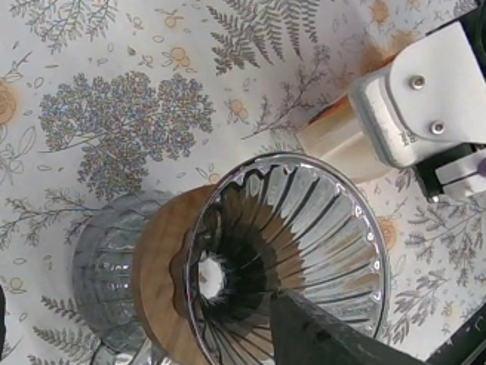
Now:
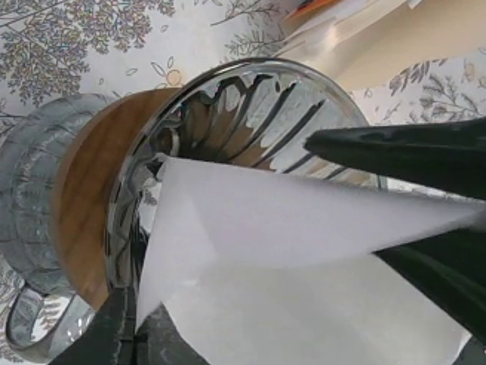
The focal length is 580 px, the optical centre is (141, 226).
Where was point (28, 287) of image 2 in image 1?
[103, 346]
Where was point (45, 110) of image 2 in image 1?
[116, 202]
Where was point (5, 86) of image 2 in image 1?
[84, 187]
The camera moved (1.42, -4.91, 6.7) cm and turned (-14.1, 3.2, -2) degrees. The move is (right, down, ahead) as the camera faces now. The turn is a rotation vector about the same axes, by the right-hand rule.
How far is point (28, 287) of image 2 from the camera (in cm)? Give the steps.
Same point in image 1: (103, 346)
Lens distortion: small
Corrected for the turn = (103, 346) rotated by (14.1, -3.2, 2) degrees = (70, 200)
Disparity in y = 200 − 287 = -87 px
Pixels from centre = 200 − 226 = -26 px
Depth = (focal length × move down − pixels from centre × move ahead) / disparity = (580 × (-4.91) − (-26) × 6.7) / (-87) = (-2847.8 − (-174.2)) / (-87) = -2673.6 / (-87) = 30.7 cm
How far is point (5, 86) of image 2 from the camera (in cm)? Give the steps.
Same point in image 1: (84, 187)
Lens distortion: small
Corrected for the turn = (84, 187) rotated by (14.1, -3.2, 2) degrees = (51, 35)
Disparity in y = 35 − 86 = -51 px
Pixels from centre = 35 − 226 = -191 px
Depth = (focal length × move down − pixels from centre × move ahead) / disparity = (580 × (-4.91) − (-191) × 6.7) / (-51) = (-2847.8 − (-1279.7)) / (-51) = -1568.1 / (-51) = 30.7 cm
